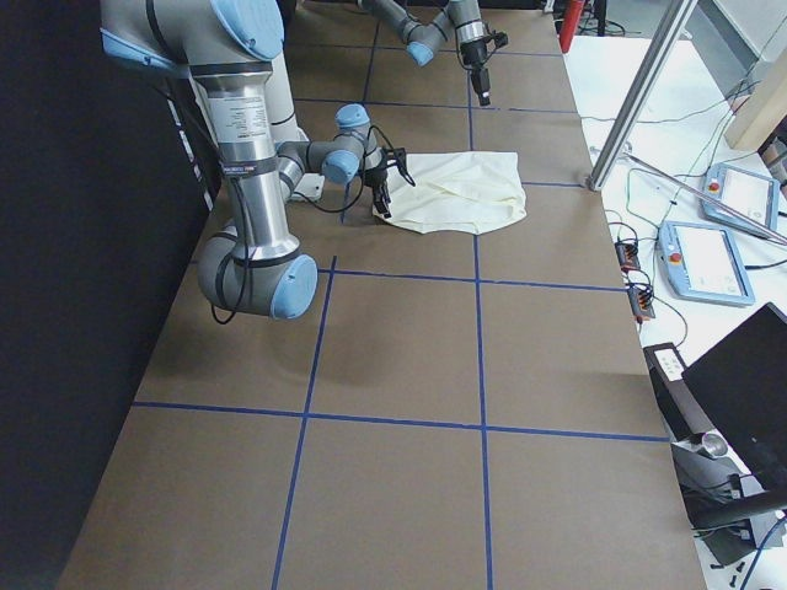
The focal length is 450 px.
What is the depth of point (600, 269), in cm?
126.3
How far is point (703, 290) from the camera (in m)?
1.32
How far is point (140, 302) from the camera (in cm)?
111.1
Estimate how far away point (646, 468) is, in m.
0.95
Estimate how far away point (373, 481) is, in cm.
94.5
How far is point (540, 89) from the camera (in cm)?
178.0
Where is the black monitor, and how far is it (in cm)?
(742, 379), 86.4 cm
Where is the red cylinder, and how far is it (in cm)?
(571, 20), 201.4 cm
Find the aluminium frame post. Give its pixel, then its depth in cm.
(675, 21), 101.4 cm
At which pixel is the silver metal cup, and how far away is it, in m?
(715, 445), 1.064 m
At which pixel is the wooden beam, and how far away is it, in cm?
(756, 116), 161.3 cm
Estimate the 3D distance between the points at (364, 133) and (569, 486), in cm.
89.4
